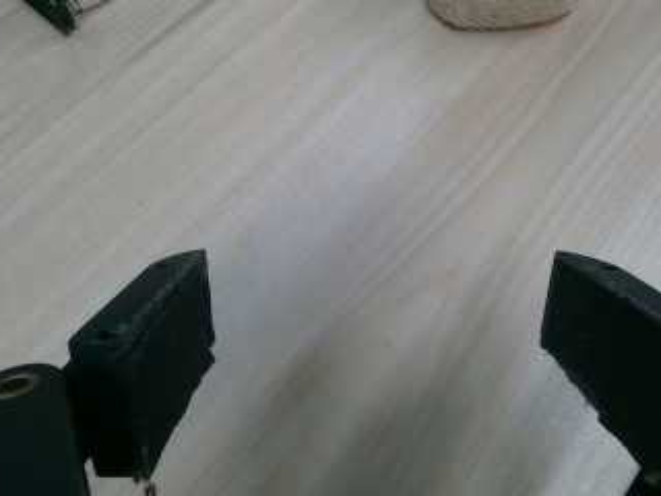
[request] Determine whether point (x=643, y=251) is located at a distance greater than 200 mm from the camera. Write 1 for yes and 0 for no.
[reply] 0
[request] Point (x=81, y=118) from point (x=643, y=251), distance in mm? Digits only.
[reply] 204
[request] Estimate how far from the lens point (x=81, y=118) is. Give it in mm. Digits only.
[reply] 175
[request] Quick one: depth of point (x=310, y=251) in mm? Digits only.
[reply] 145
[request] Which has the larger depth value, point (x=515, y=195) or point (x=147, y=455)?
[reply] point (x=515, y=195)
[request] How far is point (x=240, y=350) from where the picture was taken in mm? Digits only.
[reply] 135
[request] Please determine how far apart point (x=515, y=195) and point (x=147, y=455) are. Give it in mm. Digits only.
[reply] 127
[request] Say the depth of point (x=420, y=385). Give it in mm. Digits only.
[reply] 127
